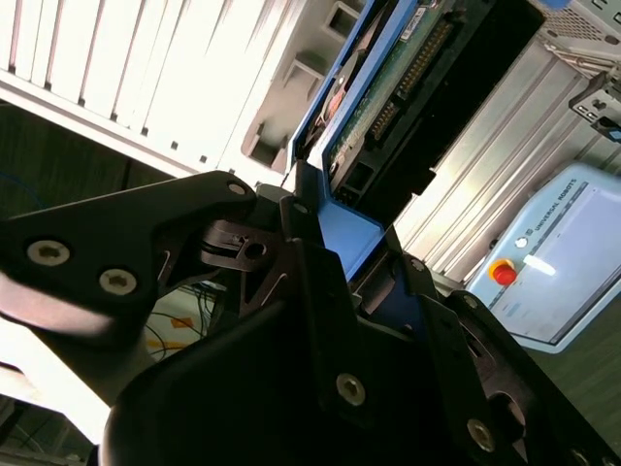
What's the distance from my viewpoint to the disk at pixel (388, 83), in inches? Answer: 4.9 inches.
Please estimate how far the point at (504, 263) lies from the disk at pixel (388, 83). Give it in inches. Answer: 19.4 inches.
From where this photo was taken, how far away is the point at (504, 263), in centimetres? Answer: 54.0 centimetres.
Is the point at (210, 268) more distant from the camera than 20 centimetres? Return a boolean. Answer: False
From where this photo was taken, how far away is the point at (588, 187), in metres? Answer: 0.489 metres.
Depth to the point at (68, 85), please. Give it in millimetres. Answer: 459 millimetres.
